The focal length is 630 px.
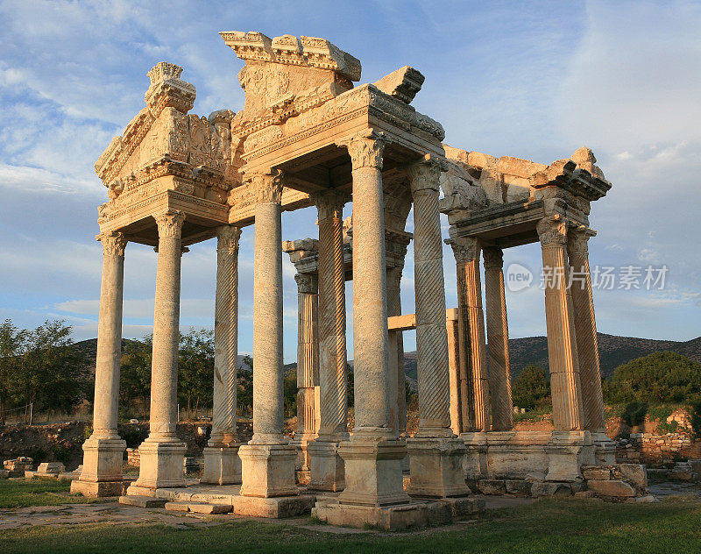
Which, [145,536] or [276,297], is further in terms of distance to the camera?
[276,297]

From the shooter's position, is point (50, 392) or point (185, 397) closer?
point (50, 392)

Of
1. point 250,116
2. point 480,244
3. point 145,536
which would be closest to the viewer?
point 145,536

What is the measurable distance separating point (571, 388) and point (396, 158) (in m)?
9.21

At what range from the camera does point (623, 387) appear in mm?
51344

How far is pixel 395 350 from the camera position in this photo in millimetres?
22688

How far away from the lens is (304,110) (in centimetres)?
1411

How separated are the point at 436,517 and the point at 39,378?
35.1m

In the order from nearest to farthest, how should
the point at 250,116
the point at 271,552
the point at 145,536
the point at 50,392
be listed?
1. the point at 271,552
2. the point at 145,536
3. the point at 250,116
4. the point at 50,392

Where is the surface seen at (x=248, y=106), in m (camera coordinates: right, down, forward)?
(-2.53, -4.23, 15.60)

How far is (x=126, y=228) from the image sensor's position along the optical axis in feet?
64.6

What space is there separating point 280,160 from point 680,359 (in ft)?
165

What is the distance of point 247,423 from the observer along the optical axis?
3534 cm

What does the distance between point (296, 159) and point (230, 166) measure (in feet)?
18.8

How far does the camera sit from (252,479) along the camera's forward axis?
527 inches

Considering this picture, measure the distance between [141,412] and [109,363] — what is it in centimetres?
3175

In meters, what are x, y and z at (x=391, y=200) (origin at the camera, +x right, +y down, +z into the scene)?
(1.49, -2.81, 23.03)

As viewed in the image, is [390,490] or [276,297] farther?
[276,297]

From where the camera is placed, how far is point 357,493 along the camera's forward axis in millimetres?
11391

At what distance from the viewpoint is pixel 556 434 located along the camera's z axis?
1819cm

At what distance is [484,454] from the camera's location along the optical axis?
19906mm

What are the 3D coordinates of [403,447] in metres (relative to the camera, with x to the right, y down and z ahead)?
(0.99, 3.19, 11.77)

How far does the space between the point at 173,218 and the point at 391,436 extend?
31.9 feet
